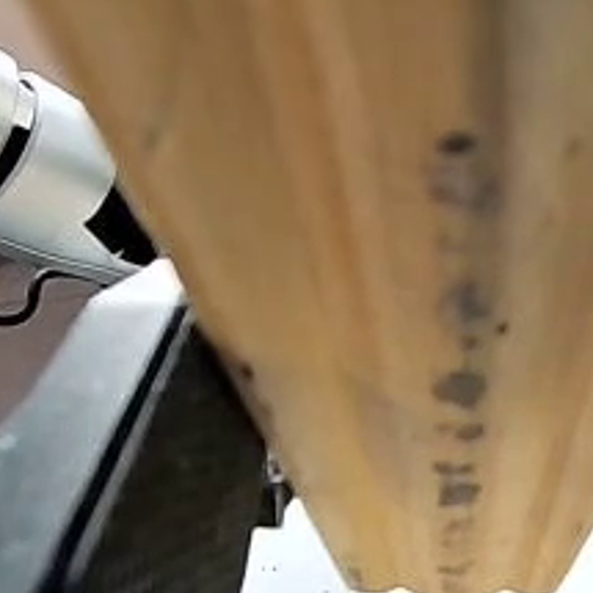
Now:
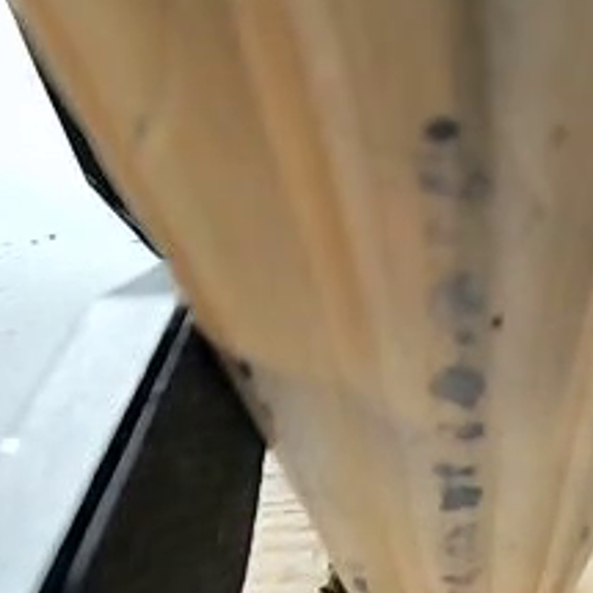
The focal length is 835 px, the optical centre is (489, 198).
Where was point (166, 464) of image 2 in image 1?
on the gripper
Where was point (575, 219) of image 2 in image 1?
moved
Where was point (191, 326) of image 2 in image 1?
on the gripper
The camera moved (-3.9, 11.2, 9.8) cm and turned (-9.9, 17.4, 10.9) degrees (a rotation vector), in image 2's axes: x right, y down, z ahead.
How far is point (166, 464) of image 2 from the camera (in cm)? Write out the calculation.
Match in image 1: it moves with the camera, so can't triangulate
Estimated depth ≈ 6.5 cm
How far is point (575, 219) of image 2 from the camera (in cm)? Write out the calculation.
Match in image 1: it moved, so can't triangulate
Estimated depth ≈ 5.8 cm
